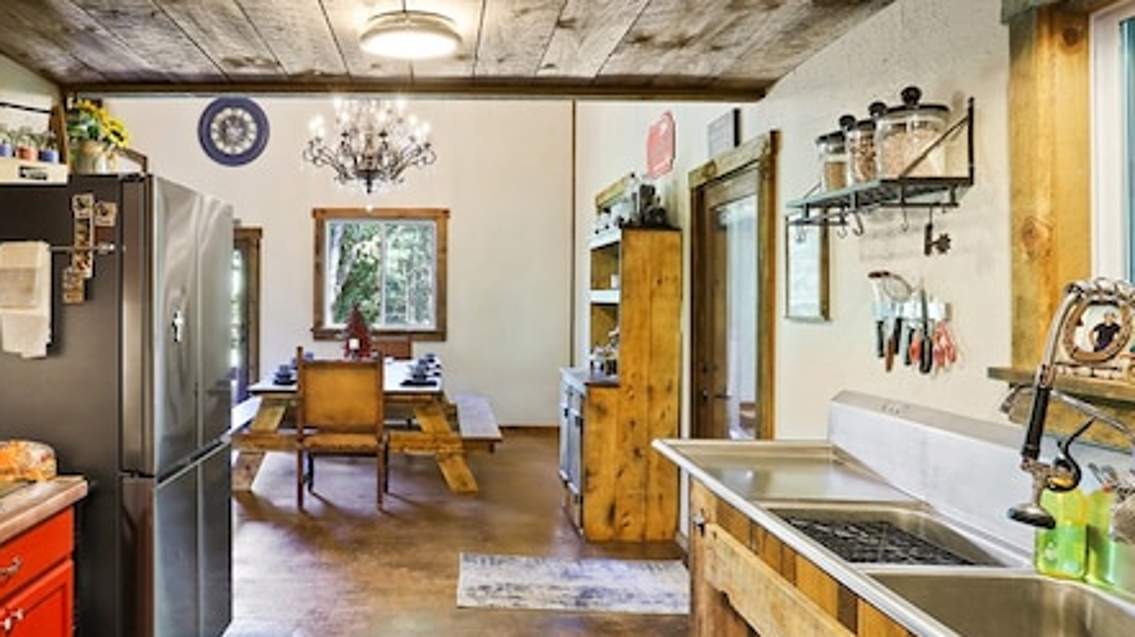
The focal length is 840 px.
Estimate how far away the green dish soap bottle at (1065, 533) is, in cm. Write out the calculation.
Edge pixels: (1061, 491), (1058, 578)
Physical span ≈ 16.0 cm
Apparent span = √((1061 - 1058)² + (578 - 491)²) = 87 px
Distance from the camera = focal length · physical span / apparent span = 840 · 16.0 / 87 = 154.5 cm
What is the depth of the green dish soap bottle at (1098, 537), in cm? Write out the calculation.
Edge pixels: (1101, 487), (1100, 586)
Physical span ≈ 17.7 cm
Apparent span = √((1101 - 1100)² + (586 - 487)²) = 99 px
Distance from the camera = focal length · physical span / apparent span = 840 · 17.7 / 99 = 150.2 cm
